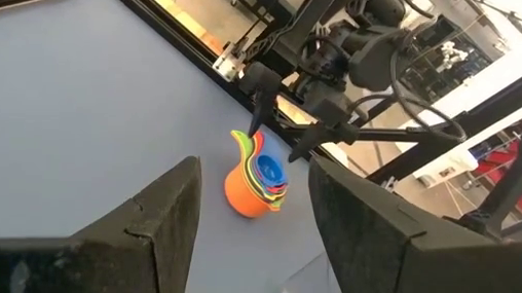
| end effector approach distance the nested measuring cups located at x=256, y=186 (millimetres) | 305 |
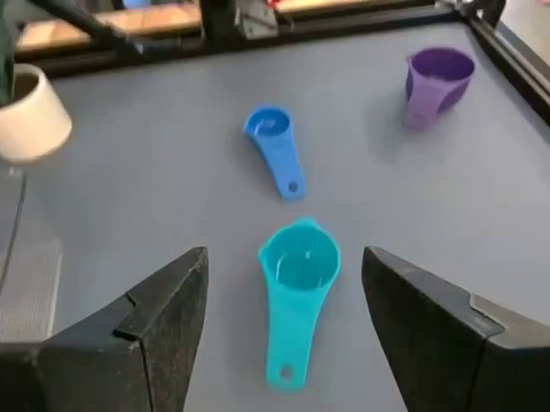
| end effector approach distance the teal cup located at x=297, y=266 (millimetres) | 210 |
